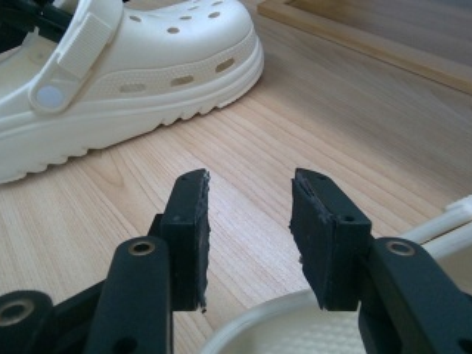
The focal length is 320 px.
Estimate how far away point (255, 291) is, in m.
0.17
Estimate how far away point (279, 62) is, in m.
0.30
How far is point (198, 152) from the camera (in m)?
0.24
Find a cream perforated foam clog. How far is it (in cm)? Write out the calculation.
Pixel: (140, 70)
Edge pixels: (67, 32), (107, 144)
Apparent size = √((107 - 67)² + (144 - 32)²) = 119 px
Actual size ≈ 8.3 cm
Distance from the camera = focal length × actual size / apparent size = 320 × 8.3 / 119 = 22.3 cm
